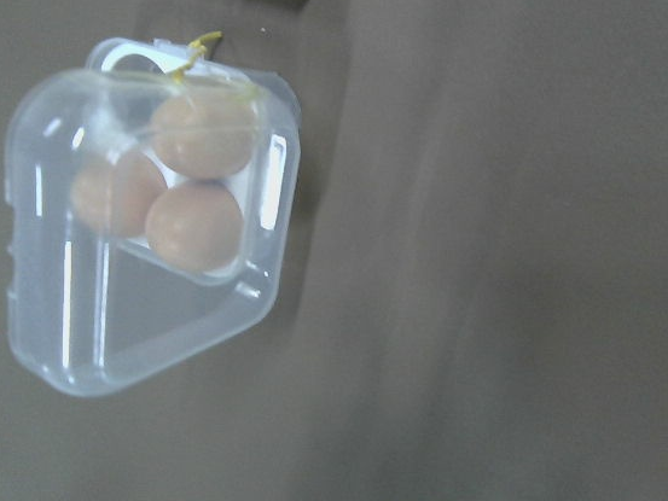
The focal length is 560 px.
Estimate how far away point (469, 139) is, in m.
0.233
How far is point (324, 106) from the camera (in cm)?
25.8
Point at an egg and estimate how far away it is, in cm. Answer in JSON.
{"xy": [195, 222], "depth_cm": 24.0}
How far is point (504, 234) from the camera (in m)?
0.236
